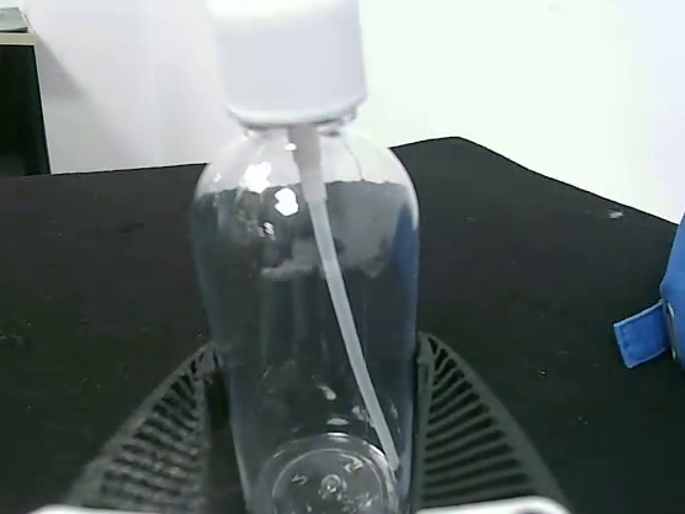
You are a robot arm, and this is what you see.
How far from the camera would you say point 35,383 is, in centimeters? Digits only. 17.9
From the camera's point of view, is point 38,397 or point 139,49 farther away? point 139,49
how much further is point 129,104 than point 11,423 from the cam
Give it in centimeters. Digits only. 108.9
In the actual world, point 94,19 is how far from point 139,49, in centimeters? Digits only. 15.6
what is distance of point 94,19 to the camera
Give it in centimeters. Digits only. 121.9
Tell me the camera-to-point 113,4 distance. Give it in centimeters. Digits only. 116.2
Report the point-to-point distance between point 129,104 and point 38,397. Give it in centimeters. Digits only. 120.7
